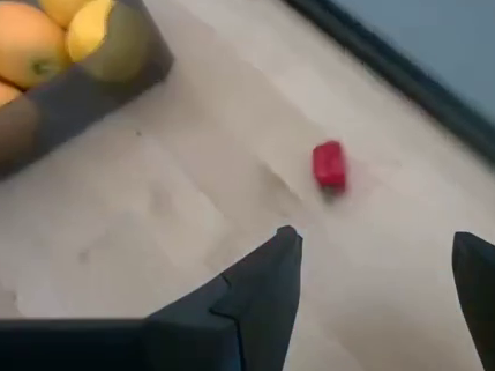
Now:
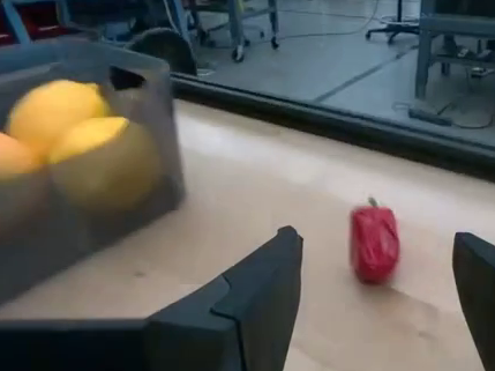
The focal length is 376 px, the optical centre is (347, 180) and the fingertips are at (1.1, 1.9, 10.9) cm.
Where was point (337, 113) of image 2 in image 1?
[324, 9]
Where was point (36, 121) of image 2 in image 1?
out of view
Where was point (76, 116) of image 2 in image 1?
out of view
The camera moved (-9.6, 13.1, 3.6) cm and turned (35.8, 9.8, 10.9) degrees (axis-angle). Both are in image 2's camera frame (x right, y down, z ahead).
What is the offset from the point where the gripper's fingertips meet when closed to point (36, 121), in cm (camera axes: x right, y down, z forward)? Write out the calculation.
Match in image 1: out of view, so can't triangulate
Estimated depth ≈ 21.8 cm
Right of the camera ≈ -18.3 cm
Down from the camera ≈ -3.4 cm
From the fingertips = (right, down, depth) - fingertips = (-18.3, -3.4, 21.8) - (1.1, 1.9, 10.9) = (-19.4, -5.3, 10.9) cm
Would closing now pinch that exact spot? no
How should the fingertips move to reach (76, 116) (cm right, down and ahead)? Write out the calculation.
Match in image 1: out of view, so can't triangulate
Estimated depth ≈ 22.6 cm
Right of the camera ≈ -16.5 cm
Down from the camera ≈ -3.9 cm
From the fingertips = (right, down, depth) - fingertips = (-16.5, -3.9, 22.6) - (1.1, 1.9, 10.9) = (-17.6, -5.8, 11.7) cm
Would closing now pinch that exact spot? no
